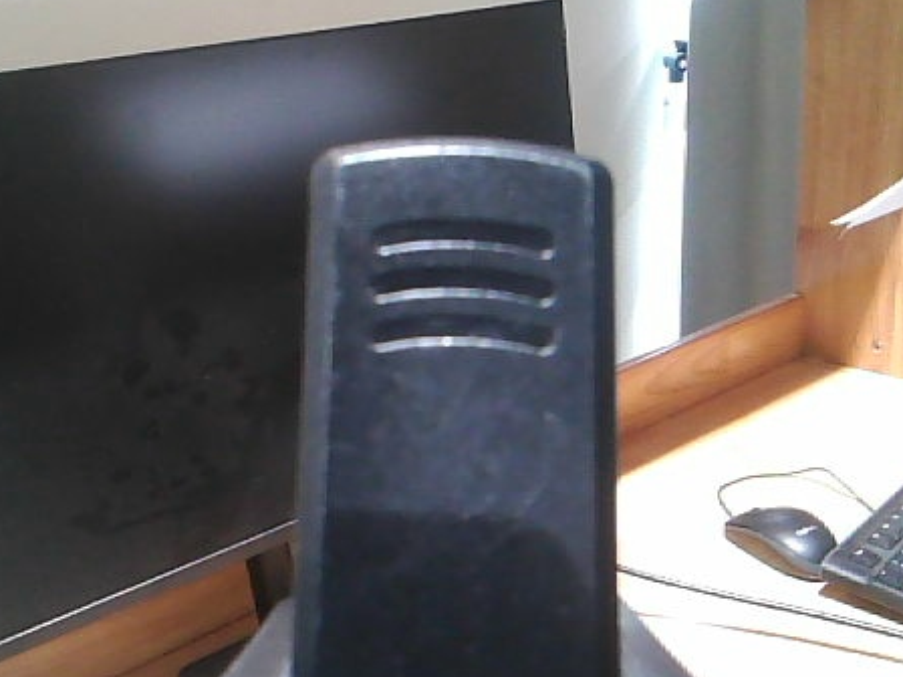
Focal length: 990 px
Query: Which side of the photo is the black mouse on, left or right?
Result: right
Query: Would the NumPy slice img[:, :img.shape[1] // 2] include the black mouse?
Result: no
